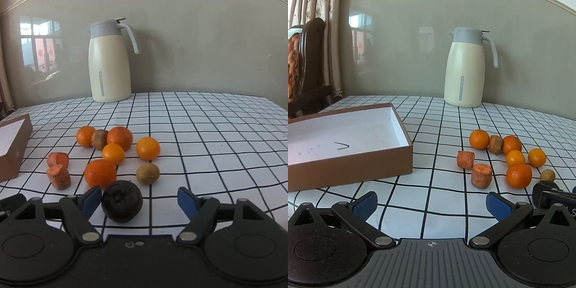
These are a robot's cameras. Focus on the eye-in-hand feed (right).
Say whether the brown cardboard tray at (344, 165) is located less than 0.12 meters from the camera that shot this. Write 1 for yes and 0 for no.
0
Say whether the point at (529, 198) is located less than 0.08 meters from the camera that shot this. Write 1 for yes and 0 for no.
0
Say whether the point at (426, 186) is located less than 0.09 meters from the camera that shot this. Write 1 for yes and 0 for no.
0
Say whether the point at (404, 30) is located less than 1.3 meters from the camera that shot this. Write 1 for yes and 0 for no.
1
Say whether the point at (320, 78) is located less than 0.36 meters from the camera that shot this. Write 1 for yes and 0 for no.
0
